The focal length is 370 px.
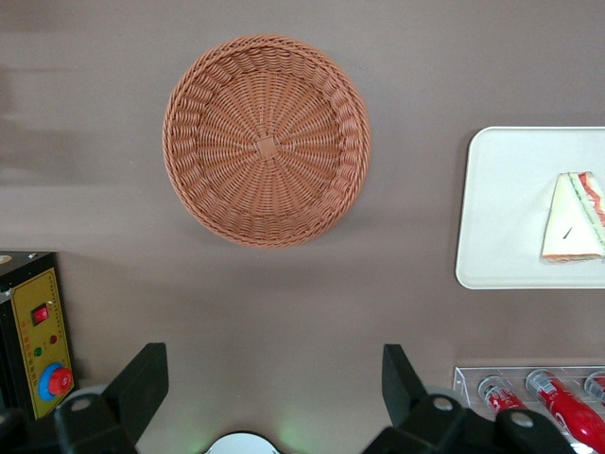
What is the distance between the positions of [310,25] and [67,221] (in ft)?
1.623

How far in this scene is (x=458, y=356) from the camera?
664mm

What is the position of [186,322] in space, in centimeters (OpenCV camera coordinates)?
(-20.9, 15.9, 64.7)

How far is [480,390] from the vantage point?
0.668 meters

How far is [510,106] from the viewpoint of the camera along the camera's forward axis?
1.821ft

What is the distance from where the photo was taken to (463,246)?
24.00 inches

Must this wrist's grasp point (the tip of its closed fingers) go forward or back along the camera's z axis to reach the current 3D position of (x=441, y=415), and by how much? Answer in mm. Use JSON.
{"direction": "back", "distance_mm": 64}

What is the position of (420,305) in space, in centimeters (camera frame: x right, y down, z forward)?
(20.1, 12.7, 63.8)

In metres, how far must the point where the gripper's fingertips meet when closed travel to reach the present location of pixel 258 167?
0.434

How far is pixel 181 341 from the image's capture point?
0.657m

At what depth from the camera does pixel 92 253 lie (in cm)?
61.5

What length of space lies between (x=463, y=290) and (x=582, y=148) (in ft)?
0.944

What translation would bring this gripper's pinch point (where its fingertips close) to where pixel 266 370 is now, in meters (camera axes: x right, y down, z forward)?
(-0.059, 0.201, 0.508)

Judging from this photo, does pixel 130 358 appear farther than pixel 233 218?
Yes

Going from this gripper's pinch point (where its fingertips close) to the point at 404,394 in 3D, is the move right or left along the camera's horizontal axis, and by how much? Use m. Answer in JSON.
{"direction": "right", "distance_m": 0.043}

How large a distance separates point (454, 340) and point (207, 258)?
18.07 inches

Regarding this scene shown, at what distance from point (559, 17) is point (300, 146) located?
413 mm

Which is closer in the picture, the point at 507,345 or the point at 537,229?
the point at 537,229

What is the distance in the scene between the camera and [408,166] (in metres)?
0.578

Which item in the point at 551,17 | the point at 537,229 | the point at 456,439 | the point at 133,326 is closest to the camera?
the point at 456,439

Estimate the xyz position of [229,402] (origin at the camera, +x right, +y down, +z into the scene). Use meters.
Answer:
(-0.143, 0.322, 0.689)

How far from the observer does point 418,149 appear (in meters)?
0.571

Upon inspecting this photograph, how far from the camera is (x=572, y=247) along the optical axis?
0.545 metres

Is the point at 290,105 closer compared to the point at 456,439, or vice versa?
the point at 456,439

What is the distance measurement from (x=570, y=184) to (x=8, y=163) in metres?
0.883

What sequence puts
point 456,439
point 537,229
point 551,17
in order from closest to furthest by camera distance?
point 456,439 < point 551,17 < point 537,229

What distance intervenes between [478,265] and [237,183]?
423mm
